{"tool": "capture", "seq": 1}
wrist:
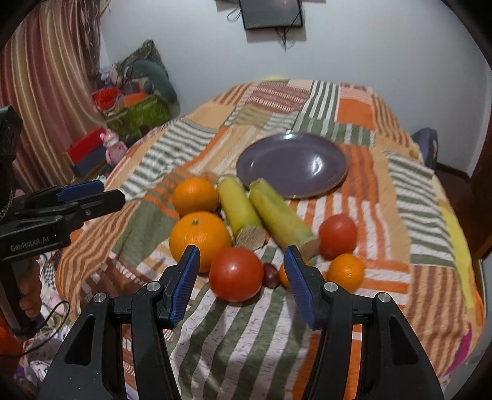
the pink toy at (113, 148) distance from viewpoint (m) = 0.801
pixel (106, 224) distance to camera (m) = 0.285
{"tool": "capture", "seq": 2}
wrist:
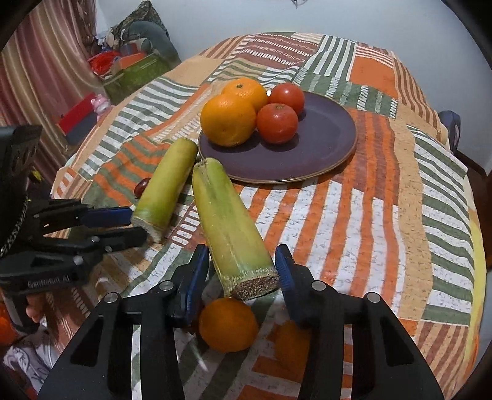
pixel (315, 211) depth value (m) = 0.143
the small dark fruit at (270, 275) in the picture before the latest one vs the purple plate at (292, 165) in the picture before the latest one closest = small dark fruit
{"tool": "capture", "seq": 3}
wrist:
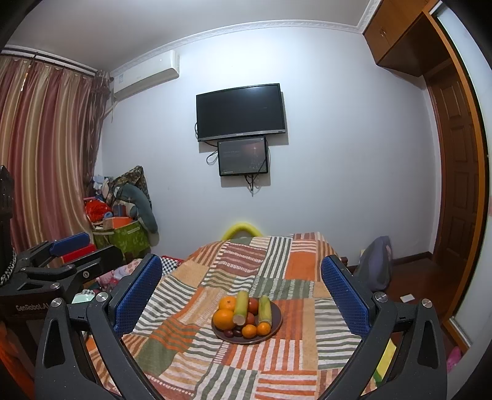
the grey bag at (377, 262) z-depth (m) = 1.163
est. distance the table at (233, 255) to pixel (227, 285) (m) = 0.165
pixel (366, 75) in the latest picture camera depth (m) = 1.164
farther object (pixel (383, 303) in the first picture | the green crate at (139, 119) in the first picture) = green crate at (139, 119) in the first picture
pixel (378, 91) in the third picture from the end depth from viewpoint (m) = 0.898
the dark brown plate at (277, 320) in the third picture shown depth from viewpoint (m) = 0.421
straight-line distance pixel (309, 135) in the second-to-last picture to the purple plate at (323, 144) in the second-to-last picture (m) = 0.026
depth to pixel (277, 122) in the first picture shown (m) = 0.446
